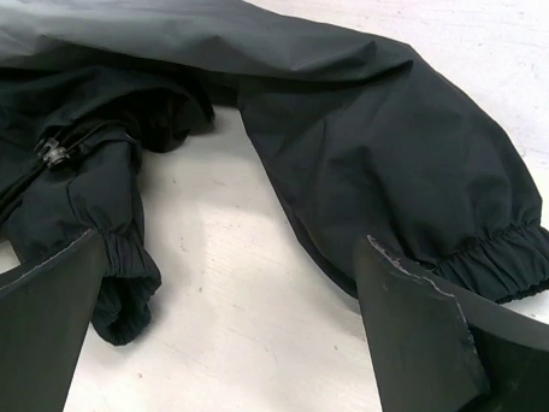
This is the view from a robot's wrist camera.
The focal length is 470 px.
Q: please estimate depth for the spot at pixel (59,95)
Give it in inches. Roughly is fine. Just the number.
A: 12
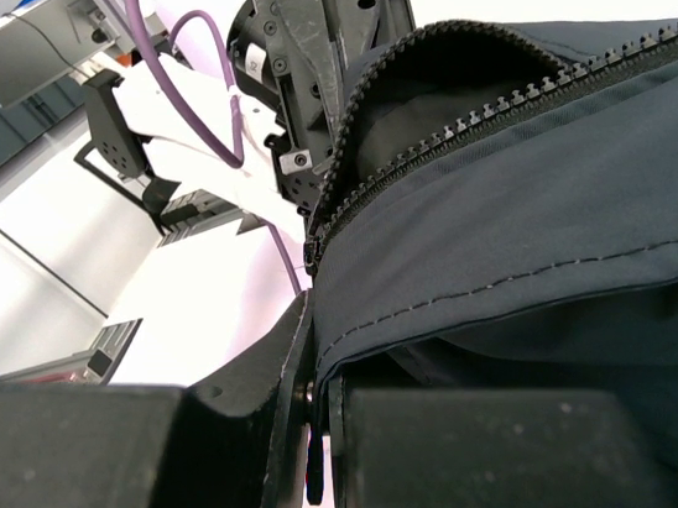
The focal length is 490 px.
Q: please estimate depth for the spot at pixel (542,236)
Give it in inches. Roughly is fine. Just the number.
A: 3
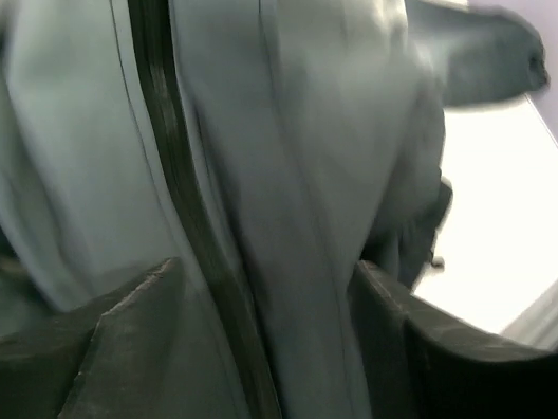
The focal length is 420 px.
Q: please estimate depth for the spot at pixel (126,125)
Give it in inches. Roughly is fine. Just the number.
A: 6
